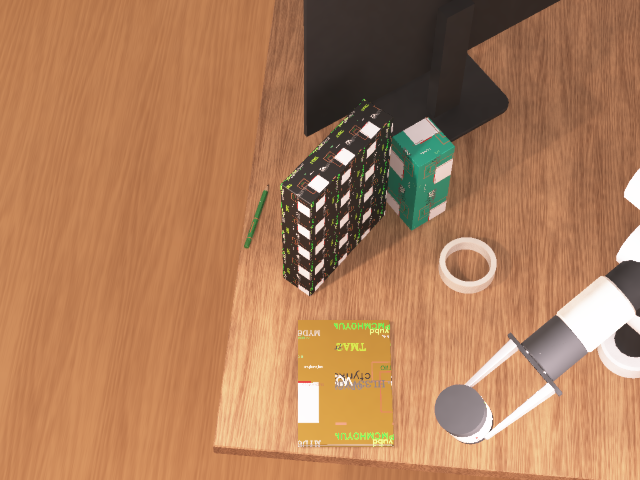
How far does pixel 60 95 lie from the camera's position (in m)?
3.527

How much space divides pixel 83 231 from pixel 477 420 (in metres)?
1.818

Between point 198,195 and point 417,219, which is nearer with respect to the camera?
point 417,219

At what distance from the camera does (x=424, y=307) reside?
2298 mm

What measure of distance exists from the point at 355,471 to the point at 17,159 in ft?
3.754

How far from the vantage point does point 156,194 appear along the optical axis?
3.375 metres

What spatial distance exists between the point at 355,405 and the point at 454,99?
1.989 feet

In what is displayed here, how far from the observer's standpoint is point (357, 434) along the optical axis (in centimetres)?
216.9

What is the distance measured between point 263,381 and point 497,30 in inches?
29.10

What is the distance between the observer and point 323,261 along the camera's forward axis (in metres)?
2.261

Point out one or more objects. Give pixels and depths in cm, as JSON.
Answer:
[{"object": "box", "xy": [335, 196], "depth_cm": 213.6}]

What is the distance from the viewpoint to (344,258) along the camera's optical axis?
2341mm

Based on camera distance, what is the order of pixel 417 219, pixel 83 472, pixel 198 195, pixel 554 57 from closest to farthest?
pixel 417 219 < pixel 554 57 < pixel 83 472 < pixel 198 195

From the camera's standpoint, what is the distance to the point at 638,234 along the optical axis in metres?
1.772

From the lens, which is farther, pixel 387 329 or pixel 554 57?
pixel 554 57

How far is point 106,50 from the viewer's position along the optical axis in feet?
11.820

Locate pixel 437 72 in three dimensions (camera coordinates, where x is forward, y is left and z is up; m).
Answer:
(2.382, -0.199, 0.284)

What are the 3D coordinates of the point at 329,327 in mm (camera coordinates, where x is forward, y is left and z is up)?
(2265, -15, -141)
